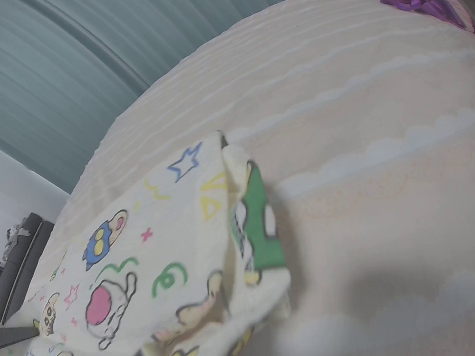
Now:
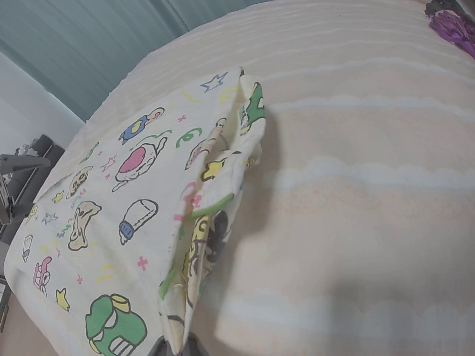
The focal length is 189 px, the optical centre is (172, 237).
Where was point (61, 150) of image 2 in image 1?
[49, 229]
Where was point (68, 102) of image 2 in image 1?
[51, 178]
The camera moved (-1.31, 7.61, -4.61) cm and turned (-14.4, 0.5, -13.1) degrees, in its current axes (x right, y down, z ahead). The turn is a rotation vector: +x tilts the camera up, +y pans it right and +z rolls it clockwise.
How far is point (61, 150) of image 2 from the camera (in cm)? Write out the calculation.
Match in image 1: (49, 229)
Lens distortion: too large to triangulate
Estimated depth ~ 181.5 cm
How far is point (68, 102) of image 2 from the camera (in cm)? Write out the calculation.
Match in image 1: (51, 178)
Lens distortion: too large to triangulate
Estimated depth ~ 168.6 cm
